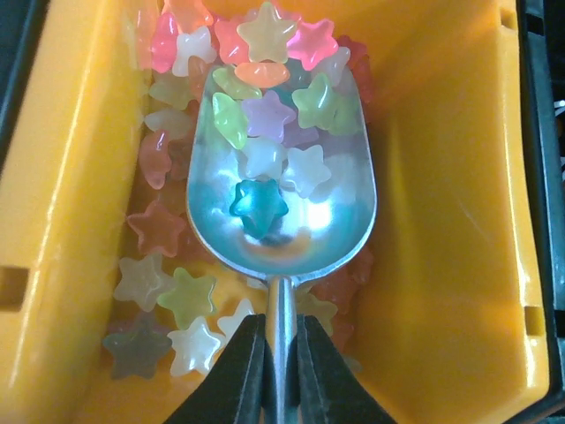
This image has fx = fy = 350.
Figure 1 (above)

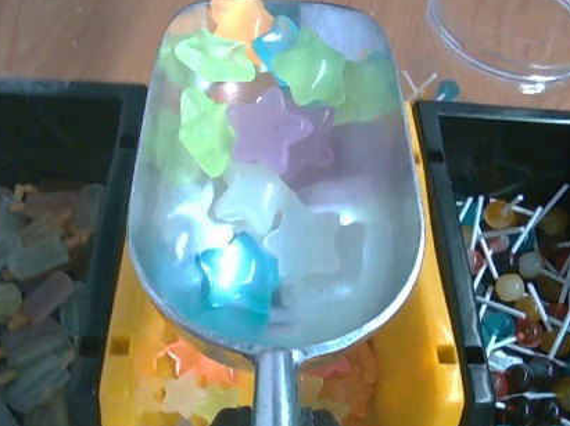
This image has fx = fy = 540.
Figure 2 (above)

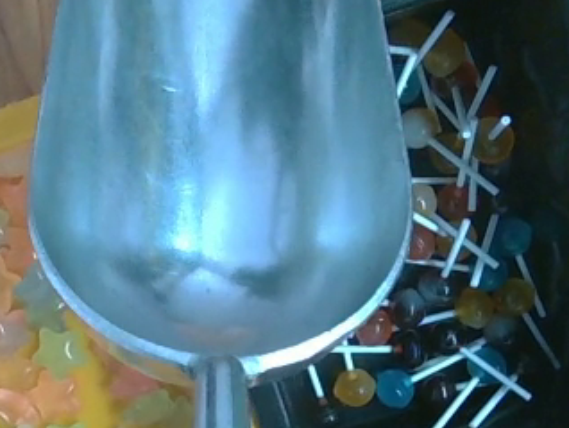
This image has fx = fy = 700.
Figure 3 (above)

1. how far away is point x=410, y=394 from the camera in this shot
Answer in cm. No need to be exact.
roughly 27 cm
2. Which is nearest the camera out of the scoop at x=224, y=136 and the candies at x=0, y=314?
the scoop
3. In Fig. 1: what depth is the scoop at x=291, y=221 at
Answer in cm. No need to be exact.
roughly 11 cm
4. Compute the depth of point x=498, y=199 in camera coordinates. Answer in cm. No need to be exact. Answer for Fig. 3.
roughly 26 cm
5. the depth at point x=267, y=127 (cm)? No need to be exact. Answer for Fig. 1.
roughly 12 cm
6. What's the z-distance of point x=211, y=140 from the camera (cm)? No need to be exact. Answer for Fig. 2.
roughly 13 cm
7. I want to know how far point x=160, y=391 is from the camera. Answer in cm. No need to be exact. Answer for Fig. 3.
roughly 27 cm
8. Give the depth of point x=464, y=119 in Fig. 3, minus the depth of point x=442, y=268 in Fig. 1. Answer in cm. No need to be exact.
14 cm
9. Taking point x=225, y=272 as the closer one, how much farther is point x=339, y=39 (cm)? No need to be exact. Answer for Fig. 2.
roughly 3 cm
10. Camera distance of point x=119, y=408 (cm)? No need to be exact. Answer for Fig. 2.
roughly 17 cm
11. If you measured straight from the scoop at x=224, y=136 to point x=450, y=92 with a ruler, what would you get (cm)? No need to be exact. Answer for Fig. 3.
roughly 16 cm
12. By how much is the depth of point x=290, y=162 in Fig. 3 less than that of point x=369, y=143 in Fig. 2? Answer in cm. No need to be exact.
2 cm
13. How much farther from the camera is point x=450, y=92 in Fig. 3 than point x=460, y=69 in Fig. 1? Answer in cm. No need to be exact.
14 cm
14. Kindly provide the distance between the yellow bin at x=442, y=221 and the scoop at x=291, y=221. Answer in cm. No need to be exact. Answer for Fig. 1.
roughly 5 cm
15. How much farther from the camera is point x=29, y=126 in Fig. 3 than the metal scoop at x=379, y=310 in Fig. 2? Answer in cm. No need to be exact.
8 cm
